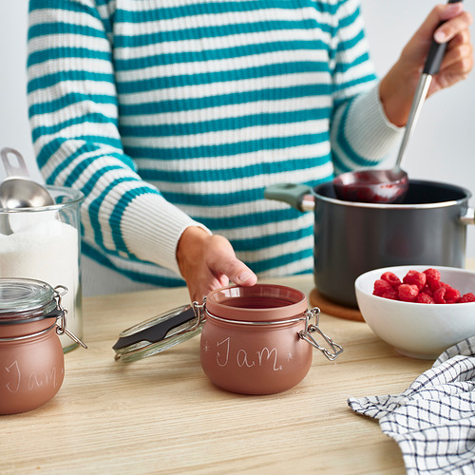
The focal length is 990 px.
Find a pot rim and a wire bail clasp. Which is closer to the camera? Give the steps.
Pot rim: at (400, 204), depth ≈ 116.6 cm
Wire bail clasp: at (63, 316), depth ≈ 91.1 cm
Compare the depths: 91.1 < 116.6
Closer: wire bail clasp
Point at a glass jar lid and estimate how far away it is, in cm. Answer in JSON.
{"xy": [159, 333], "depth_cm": 96.2}
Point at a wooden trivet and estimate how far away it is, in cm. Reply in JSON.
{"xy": [333, 308], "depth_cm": 116.1}
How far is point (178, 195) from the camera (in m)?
1.40
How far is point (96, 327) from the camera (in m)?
1.13
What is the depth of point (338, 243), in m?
1.14
